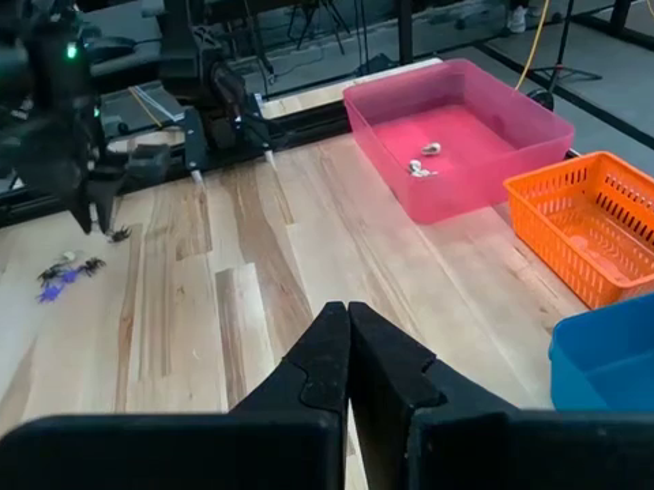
| depth reading for the spot at pixel (645,406) (cm) | 31.1 |
| the spot at pixel (337,413) distance from the spot at pixel (597,400) (cm) | 26.7 |
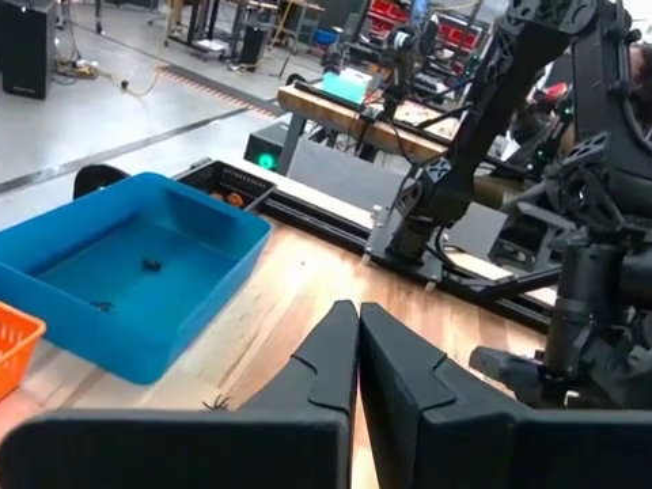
| depth reading for the spot at pixel (216,296) (cm) | 42.7 |
| the spot at pixel (299,26) distance from the spot at pixel (166,242) (cm) | 504.7 |
